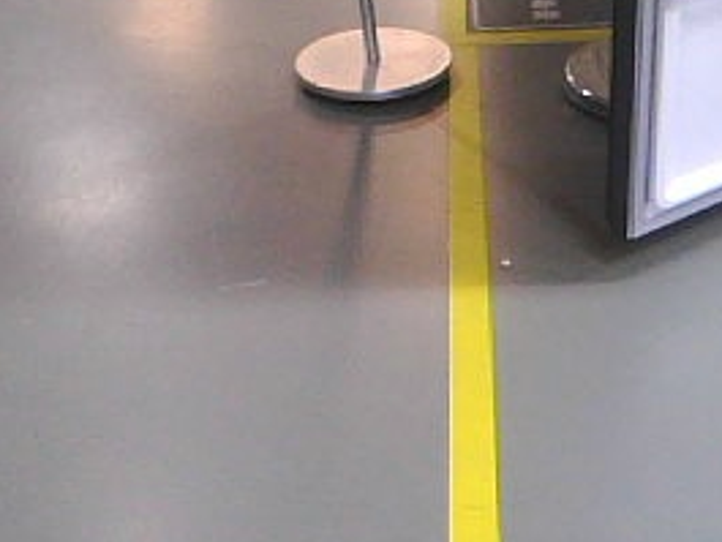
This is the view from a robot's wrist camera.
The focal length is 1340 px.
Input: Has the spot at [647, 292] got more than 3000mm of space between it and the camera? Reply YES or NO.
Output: NO
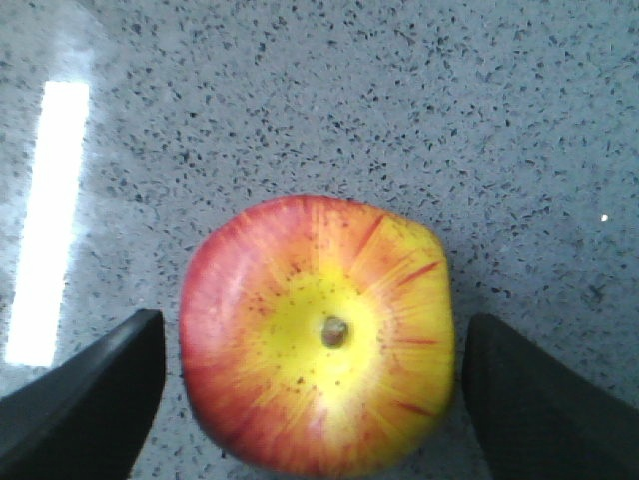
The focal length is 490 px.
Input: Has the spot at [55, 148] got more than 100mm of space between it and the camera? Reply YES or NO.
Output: YES
